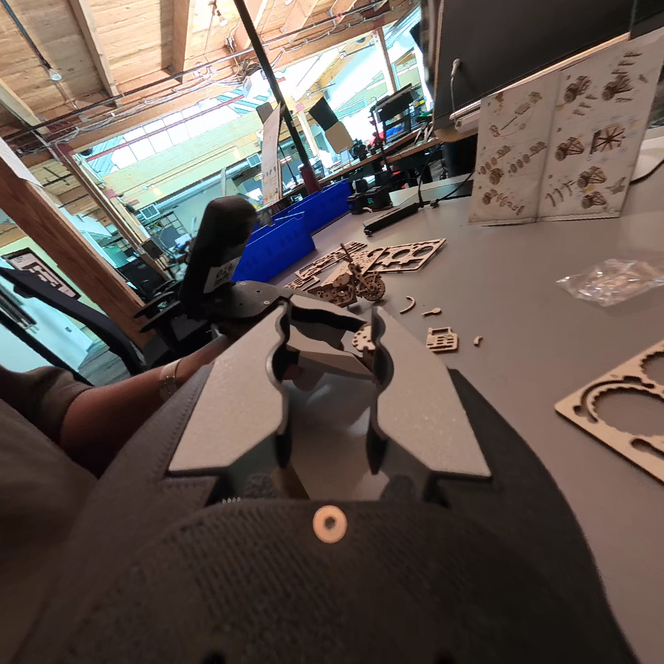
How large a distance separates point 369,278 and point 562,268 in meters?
0.21

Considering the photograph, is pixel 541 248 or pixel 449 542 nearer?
pixel 449 542

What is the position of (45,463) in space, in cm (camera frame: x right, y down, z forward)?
(-25.0, 11.5, 24.3)

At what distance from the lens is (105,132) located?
4.63 m

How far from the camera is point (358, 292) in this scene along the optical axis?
391 mm

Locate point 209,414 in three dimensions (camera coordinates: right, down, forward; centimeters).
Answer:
(-3.3, 2.2, 7.5)

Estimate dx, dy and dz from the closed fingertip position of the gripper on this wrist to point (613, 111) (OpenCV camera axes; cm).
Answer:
(30.0, -22.0, 14.4)

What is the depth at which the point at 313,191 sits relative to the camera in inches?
49.70

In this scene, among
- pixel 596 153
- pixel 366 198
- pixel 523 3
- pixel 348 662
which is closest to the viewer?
pixel 348 662

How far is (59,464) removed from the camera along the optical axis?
25.7cm

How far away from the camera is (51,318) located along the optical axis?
412.1 cm

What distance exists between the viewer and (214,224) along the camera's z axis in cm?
20.8

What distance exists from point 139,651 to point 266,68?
211.7 cm

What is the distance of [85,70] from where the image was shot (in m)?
3.95

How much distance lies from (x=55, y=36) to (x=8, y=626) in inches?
225.59

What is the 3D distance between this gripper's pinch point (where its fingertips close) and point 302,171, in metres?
1.28

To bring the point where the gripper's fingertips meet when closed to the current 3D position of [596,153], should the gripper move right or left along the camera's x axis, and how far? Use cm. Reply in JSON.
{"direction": "right", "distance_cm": 29.8}

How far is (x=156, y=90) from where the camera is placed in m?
4.71

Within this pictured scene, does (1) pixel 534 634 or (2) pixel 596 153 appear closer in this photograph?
(1) pixel 534 634

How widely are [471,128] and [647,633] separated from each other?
1.828 ft

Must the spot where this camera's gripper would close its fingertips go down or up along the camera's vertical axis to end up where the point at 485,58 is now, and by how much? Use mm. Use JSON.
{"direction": "up", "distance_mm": 382}

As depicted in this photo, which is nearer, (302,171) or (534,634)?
(534,634)

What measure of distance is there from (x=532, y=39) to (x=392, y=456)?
0.54m

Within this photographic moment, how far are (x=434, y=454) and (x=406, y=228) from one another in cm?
60.9

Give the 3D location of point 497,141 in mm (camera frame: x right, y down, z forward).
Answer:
(228, -263, 385)

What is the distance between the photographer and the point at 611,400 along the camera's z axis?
16.7 centimetres

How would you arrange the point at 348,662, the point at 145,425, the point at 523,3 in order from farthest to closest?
the point at 523,3 > the point at 145,425 > the point at 348,662
